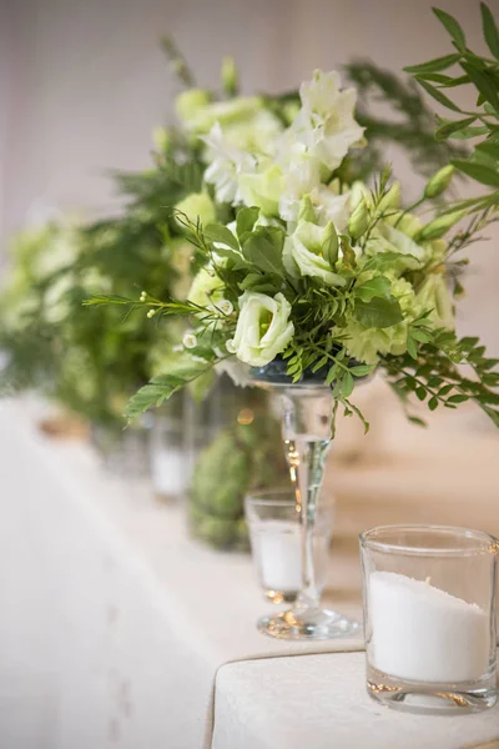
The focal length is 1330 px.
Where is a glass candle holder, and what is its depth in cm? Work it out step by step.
Location: (285, 543)
Opposite edges: (275, 489), (295, 601)
Apparent size = √((295 − 275)² + (601 − 489)²) = 114 px
Physical size ≈ 8.5 cm
Distance from the camera = focal length × physical size ÷ apparent size = 1330 × 8.5 ÷ 114 = 99.2 cm
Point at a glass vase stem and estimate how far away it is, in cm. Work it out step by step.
Location: (307, 472)
Opposite edges: (305, 392), (307, 607)
Apparent size = √((307 − 305)² + (607 − 392)²) = 215 px
Physical size ≈ 15.1 cm
Distance from the camera = focal length × physical size ÷ apparent size = 1330 × 15.1 ÷ 215 = 93.4 cm
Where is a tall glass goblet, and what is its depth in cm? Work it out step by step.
Location: (306, 487)
Opposite edges: (283, 362), (311, 637)
Apparent size = √((311 − 283)² + (637 − 362)²) = 276 px
Physical size ≈ 19.4 cm
Distance from the camera = focal length × physical size ÷ apparent size = 1330 × 19.4 ÷ 276 = 93.5 cm
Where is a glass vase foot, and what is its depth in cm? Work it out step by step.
Location: (307, 624)
Opposite edges: (257, 623), (358, 626)
Apparent size = √((358 − 257)² + (626 − 623)²) = 101 px
Physical size ≈ 7.1 cm
Distance from the camera = focal length × physical size ÷ apparent size = 1330 × 7.1 ÷ 101 = 93.5 cm
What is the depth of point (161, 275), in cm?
135.8
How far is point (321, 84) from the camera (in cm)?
87.5
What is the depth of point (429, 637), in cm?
77.7
